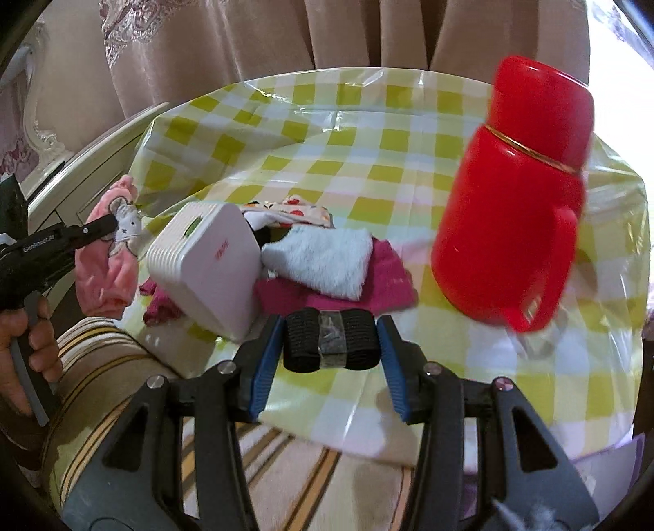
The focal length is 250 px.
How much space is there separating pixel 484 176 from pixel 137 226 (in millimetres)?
306

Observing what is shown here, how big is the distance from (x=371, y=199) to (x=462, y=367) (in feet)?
0.851

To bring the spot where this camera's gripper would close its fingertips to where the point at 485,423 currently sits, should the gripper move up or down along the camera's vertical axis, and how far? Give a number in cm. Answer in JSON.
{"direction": "down", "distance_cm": 1.7}

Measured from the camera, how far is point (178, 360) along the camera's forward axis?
0.709ft

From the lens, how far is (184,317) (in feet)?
0.822

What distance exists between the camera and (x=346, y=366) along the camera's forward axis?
10.8cm

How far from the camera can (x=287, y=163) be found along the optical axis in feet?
1.570

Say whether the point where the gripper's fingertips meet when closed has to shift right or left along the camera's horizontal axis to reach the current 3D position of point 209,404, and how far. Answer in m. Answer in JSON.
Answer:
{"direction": "left", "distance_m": 0.036}

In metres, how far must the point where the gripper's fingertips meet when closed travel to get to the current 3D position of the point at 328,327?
0.017

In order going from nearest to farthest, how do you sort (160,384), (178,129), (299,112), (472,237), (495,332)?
(160,384)
(472,237)
(495,332)
(178,129)
(299,112)

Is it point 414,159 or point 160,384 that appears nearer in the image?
point 160,384

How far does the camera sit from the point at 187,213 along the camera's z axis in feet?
0.598

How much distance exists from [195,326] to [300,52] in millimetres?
617

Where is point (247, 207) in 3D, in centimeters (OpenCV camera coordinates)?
(-10.3, -5.9, 29.9)

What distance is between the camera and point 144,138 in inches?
13.95

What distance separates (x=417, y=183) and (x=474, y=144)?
0.745 feet

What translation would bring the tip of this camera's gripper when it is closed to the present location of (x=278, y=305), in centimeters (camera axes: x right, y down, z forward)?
(-4.7, 0.9, 9.2)

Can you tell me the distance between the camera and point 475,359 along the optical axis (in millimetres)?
189

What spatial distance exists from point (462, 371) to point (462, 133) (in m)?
0.443

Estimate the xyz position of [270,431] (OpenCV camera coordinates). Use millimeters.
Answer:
(-51, 151, 173)

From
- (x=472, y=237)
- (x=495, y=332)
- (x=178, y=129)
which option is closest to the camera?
(x=472, y=237)

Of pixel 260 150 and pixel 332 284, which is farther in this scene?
pixel 260 150

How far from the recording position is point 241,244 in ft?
0.669

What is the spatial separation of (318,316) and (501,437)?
0.307ft

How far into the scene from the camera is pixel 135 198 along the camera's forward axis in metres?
0.225

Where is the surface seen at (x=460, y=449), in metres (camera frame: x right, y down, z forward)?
(0.031, 0.046, 0.040)

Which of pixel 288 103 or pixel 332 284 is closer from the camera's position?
pixel 332 284
